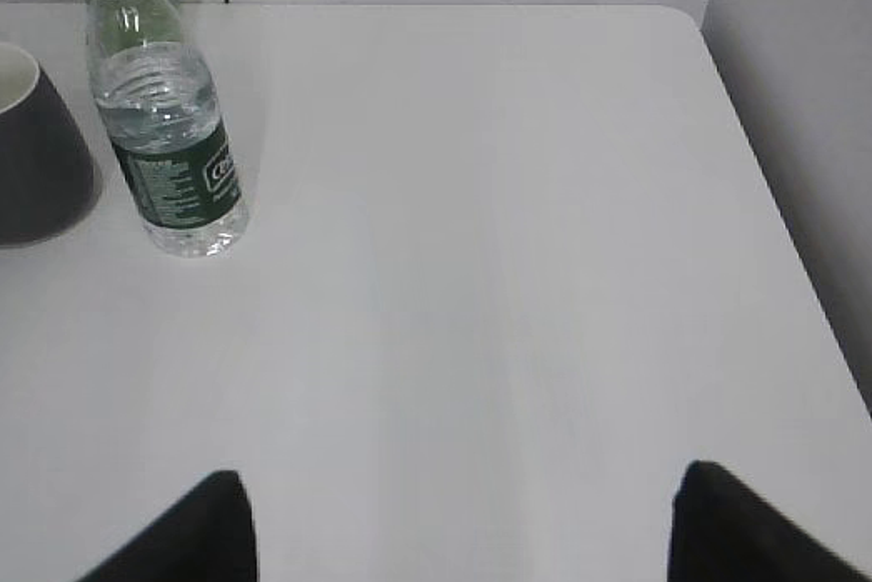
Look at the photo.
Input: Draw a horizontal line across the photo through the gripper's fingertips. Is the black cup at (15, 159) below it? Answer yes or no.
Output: No
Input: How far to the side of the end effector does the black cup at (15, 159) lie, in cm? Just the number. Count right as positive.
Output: -22.4
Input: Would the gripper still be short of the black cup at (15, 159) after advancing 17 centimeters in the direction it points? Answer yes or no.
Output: Yes
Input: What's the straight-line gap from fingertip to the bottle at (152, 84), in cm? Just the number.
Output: 34.6
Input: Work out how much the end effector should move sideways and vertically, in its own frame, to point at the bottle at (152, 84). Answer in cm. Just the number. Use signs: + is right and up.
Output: [-14.4, 3.1]
